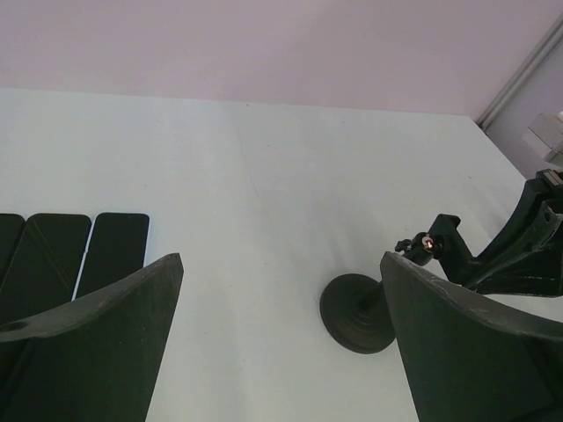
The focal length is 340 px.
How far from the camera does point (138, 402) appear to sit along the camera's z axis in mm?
106

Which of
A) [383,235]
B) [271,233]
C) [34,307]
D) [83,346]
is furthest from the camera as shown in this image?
[383,235]

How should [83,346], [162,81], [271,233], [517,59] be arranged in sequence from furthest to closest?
[517,59] → [162,81] → [271,233] → [83,346]

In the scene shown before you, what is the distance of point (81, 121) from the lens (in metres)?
0.578

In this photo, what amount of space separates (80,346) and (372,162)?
2.230 ft

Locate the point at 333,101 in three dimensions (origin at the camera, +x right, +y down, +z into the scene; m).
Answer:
(0.114, -0.259, 0.791)

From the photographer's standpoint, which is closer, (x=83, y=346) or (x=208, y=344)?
(x=83, y=346)

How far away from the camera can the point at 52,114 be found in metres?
0.572

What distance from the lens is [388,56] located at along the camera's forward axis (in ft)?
2.401

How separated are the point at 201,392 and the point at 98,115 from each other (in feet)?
1.612

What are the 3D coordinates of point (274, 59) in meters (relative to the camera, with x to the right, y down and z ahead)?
(-0.019, -0.303, 0.671)

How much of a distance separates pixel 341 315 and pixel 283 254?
12.0 centimetres

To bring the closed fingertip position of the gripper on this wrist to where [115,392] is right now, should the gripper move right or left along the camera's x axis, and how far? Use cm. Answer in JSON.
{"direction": "left", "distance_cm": 4.4}

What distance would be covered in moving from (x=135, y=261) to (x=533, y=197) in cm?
43.3

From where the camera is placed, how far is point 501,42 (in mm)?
780

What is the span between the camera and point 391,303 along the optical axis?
13.4 centimetres

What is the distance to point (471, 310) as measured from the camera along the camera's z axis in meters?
0.082

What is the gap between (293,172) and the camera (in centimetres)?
62.6

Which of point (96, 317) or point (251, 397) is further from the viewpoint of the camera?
point (251, 397)

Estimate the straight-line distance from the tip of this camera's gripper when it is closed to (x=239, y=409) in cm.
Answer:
29.6

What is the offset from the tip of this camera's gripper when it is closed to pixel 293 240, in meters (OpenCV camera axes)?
(0.015, 0.023, 0.380)

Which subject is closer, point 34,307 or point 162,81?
point 34,307

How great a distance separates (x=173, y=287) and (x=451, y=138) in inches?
34.16

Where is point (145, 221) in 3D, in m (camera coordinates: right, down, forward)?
(-0.193, 0.010, 0.476)

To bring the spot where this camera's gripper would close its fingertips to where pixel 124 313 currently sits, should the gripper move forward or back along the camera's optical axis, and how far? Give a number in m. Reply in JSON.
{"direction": "back", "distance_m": 0.052}

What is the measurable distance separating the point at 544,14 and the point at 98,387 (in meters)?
1.029

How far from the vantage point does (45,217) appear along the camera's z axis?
44.3 centimetres
